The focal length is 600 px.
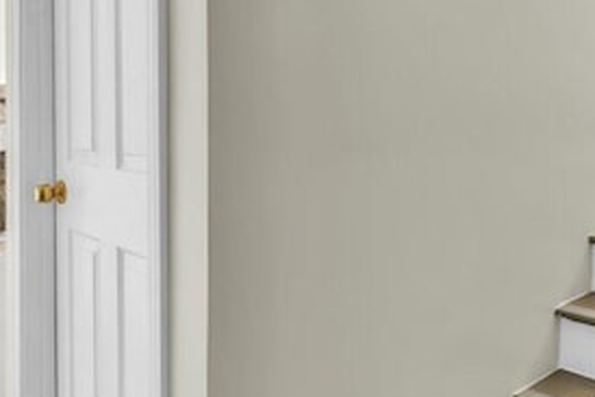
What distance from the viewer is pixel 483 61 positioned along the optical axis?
4.45ft

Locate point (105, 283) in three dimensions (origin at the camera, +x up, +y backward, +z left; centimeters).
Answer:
(-18, -142, 42)

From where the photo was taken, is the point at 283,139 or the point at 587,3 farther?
the point at 587,3

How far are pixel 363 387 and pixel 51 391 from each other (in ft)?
3.04

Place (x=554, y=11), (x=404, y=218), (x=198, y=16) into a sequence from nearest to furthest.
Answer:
(x=198, y=16) → (x=404, y=218) → (x=554, y=11)

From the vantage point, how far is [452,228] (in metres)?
1.33

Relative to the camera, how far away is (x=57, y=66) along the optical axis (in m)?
1.60

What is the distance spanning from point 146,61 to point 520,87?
0.91 metres

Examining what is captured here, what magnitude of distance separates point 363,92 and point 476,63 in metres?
0.38

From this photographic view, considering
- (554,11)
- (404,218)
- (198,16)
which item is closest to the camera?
(198,16)

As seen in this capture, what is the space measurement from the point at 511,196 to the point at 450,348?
0.40 m

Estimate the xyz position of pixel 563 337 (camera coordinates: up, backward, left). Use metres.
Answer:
(-0.38, -1.67, -0.75)

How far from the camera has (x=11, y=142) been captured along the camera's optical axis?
1.67 meters

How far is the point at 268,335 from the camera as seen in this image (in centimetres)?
106

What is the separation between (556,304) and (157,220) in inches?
45.7

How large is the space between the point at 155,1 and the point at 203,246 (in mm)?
416

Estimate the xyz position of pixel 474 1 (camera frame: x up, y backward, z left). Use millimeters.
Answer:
(461, -1319, -413)

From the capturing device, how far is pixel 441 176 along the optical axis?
51.0 inches

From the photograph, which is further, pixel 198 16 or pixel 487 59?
pixel 487 59

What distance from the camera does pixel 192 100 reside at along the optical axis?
98 centimetres

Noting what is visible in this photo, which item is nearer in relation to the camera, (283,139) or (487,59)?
(283,139)

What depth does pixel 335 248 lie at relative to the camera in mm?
1130

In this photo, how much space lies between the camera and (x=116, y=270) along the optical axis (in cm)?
138
